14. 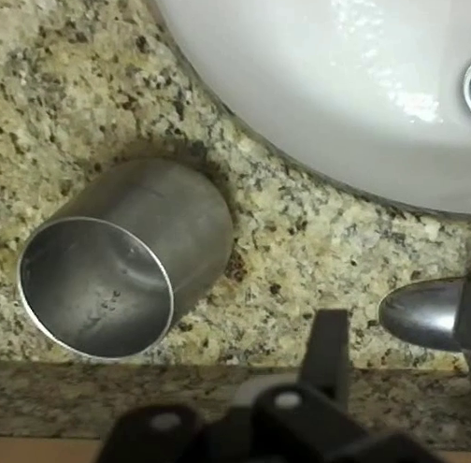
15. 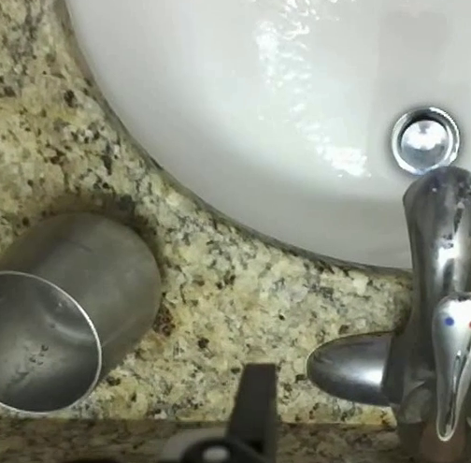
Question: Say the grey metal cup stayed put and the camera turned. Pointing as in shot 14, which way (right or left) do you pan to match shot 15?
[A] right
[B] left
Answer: A

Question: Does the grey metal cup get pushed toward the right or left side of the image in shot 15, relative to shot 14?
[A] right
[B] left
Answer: B

